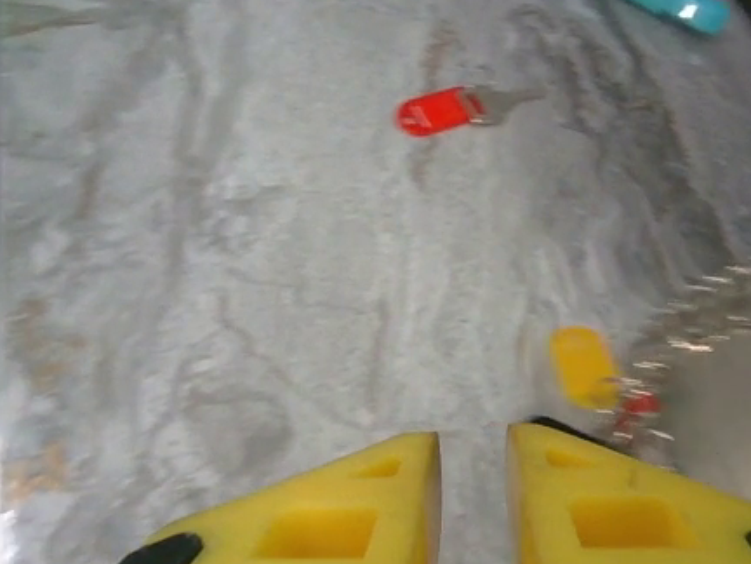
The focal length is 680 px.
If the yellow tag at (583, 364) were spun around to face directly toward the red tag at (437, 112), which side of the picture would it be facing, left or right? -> Left
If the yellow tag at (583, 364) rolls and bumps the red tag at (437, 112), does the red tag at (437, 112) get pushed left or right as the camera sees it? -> Left
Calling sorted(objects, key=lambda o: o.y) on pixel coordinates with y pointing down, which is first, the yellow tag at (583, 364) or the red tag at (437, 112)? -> The red tag
